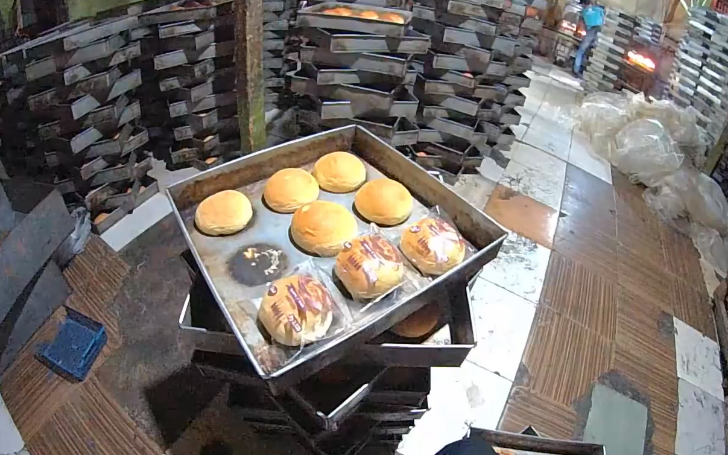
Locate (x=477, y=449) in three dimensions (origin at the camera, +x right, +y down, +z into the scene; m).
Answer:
(0.195, 0.377, 0.530)

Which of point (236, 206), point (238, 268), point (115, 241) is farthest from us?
point (115, 241)

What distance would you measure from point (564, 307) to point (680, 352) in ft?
2.254

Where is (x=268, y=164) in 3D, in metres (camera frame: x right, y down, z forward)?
(-0.178, -0.120, 0.675)

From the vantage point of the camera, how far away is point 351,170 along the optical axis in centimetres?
67.6

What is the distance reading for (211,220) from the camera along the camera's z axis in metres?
0.551

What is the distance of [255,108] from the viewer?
1456 mm

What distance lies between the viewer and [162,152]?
1890 mm

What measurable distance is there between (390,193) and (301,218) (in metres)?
0.152

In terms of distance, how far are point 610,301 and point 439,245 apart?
1.326 metres

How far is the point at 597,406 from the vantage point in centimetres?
97.9

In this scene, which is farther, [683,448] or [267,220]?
[683,448]

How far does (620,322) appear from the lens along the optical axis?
127.2cm

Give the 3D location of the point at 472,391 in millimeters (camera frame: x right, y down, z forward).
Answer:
(339, 505, 1036)

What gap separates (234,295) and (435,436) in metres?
0.781

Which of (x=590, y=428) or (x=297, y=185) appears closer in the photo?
(x=297, y=185)

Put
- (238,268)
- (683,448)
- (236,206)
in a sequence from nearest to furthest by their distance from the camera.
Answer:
(238,268) < (236,206) < (683,448)

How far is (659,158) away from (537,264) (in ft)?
5.347

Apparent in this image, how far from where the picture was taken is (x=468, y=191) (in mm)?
1797

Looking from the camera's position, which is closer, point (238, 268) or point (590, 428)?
point (238, 268)

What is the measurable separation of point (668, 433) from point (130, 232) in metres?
2.382

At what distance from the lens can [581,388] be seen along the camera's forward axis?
1.039 metres

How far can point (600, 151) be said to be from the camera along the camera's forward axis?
2472 millimetres
